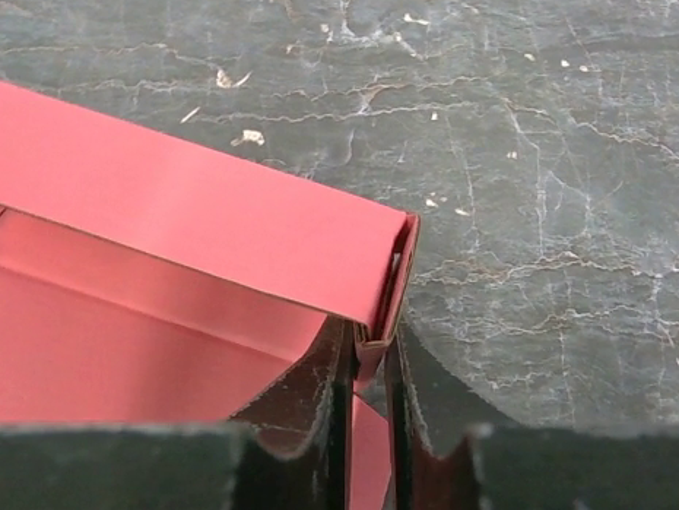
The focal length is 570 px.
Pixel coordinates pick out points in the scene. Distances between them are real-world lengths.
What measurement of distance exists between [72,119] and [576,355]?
0.150 m

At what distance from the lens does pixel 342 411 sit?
0.099m

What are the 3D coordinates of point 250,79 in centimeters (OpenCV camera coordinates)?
(-3.1, -6.2, 20.3)

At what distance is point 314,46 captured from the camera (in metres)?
0.207

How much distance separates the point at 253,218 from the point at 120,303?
90mm

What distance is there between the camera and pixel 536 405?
16.8 cm

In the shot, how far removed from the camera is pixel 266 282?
0.322 feet

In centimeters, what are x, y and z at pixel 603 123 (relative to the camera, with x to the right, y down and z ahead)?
(9.5, -4.7, 19.8)

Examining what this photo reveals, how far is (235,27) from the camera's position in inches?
8.26

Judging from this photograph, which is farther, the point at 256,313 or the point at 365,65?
the point at 365,65

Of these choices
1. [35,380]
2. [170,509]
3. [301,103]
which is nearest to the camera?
[170,509]

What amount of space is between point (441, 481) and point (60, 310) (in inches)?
6.21

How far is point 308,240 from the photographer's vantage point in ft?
0.337

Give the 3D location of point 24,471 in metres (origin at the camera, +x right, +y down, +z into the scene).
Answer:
(-0.018, 0.012, 0.034)

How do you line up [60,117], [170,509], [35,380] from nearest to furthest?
[170,509] → [60,117] → [35,380]

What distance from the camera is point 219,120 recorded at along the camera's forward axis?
19.8cm

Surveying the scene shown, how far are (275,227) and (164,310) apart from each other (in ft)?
0.278

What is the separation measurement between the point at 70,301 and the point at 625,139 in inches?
7.51

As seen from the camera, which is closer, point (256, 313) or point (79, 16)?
point (256, 313)

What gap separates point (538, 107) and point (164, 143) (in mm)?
143

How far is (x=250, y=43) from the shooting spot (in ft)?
0.681

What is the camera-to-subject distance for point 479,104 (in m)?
0.200
